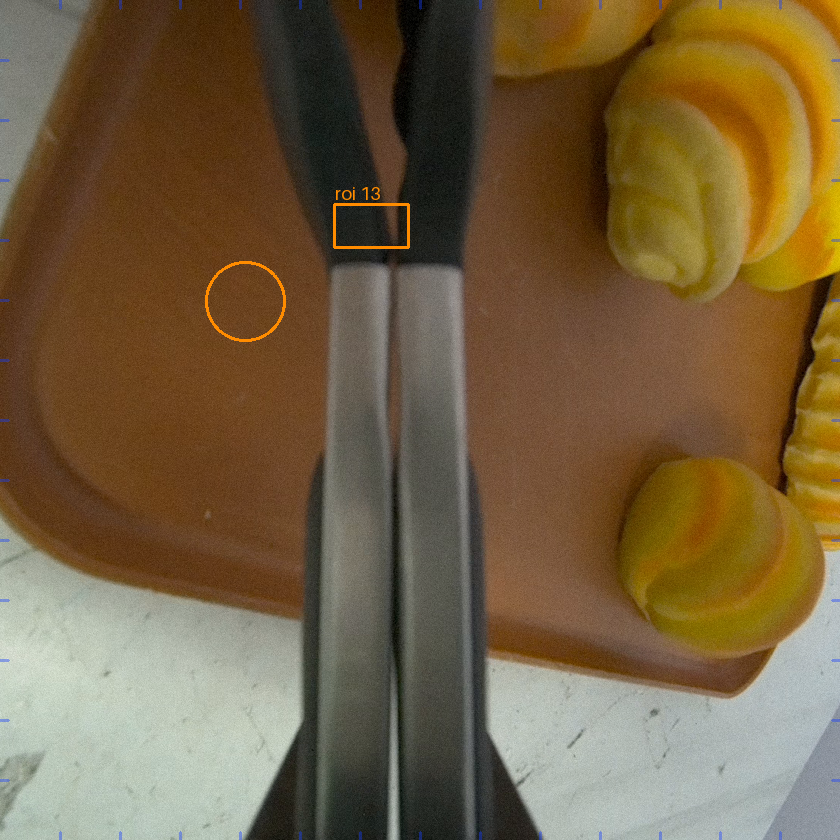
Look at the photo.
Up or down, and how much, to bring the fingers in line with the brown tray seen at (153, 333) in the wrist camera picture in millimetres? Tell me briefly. Looks like 60 mm up.
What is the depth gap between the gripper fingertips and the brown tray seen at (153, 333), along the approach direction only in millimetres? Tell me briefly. I'd say 37 mm.
